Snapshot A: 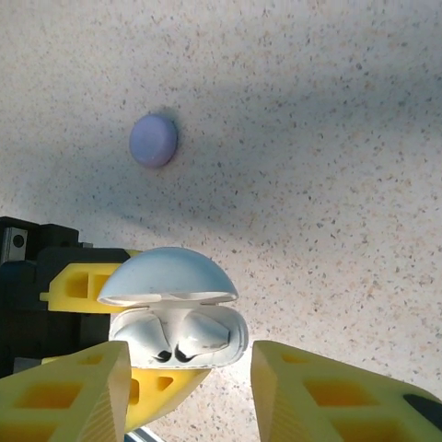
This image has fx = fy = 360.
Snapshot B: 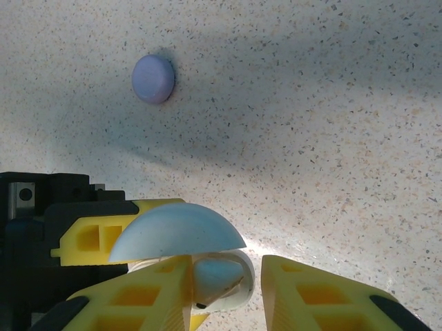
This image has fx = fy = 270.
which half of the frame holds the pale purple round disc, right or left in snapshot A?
left
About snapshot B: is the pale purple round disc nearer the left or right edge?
left
